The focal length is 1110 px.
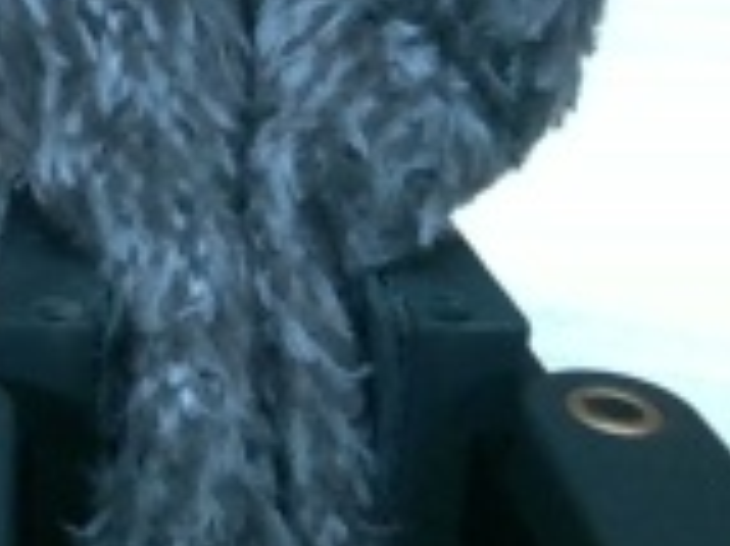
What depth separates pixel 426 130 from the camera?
0.086 meters

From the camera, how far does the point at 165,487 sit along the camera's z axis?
0.253 ft

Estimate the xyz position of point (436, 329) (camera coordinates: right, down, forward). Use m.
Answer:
(0.005, 0.004, 0.081)

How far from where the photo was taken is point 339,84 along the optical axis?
0.085 metres

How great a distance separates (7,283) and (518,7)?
44 mm

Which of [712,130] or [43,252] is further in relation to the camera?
[712,130]

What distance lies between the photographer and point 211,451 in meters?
0.078

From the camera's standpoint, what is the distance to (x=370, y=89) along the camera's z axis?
0.279 ft

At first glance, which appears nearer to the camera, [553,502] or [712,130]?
[553,502]

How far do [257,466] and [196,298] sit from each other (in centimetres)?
1.3

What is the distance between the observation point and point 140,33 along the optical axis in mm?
82

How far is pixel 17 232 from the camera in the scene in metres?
0.085

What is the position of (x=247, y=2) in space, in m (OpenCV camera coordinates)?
(-0.009, -0.022, 0.088)

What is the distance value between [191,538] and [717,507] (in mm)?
32

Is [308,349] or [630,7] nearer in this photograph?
[308,349]

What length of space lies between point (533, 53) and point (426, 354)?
2.5 cm

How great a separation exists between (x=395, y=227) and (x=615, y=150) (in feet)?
0.437

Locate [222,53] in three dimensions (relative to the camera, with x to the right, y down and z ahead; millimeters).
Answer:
(-11, -17, 85)

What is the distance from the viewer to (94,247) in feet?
0.270

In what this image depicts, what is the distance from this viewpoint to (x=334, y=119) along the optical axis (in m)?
0.084

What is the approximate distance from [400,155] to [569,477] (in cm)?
2.7
